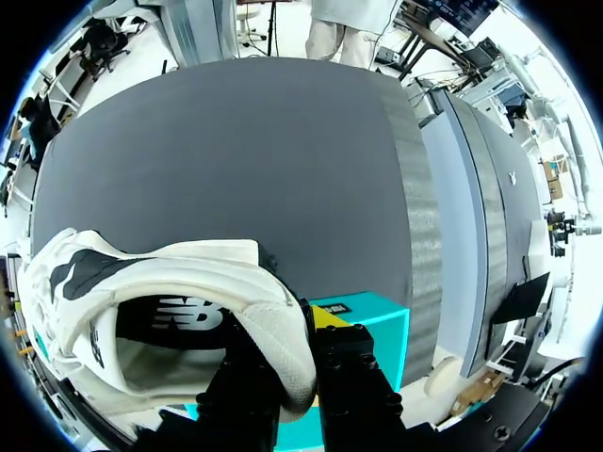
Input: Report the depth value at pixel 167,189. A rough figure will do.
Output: around 0.35 m
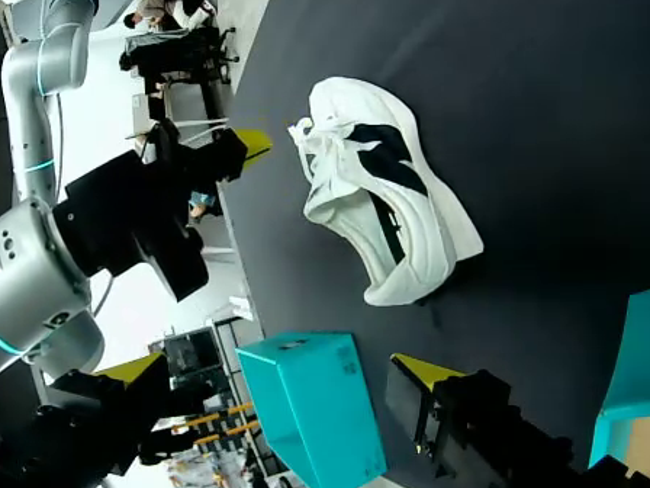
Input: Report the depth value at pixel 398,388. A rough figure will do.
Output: around 0.09 m
